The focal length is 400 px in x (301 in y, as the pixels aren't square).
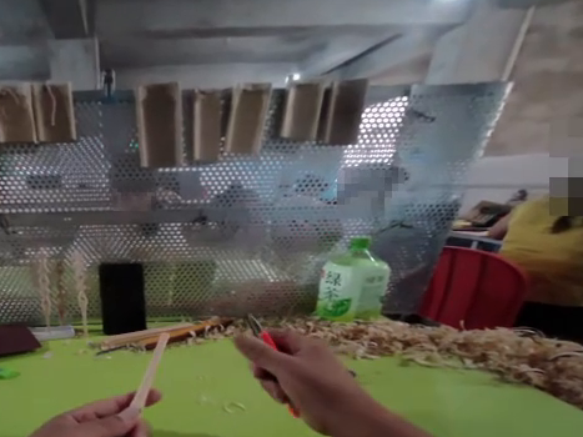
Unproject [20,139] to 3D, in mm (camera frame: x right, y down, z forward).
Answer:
(-382, -173, 563)

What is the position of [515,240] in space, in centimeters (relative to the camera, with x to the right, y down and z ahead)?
(77.5, 14.9, 196.6)

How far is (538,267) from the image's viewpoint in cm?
188.5

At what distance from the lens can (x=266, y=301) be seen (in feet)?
2.98

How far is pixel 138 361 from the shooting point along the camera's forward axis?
1.734 feet

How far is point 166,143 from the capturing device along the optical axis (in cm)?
66.4

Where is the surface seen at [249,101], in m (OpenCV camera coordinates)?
(-0.070, -0.225, 0.712)

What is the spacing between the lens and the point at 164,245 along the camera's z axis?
60.35 inches

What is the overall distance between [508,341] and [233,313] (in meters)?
0.41

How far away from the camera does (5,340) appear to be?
1.638 feet

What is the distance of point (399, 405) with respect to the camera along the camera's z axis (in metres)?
0.52

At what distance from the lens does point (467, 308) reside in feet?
6.35

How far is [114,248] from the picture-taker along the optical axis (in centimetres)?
146.5
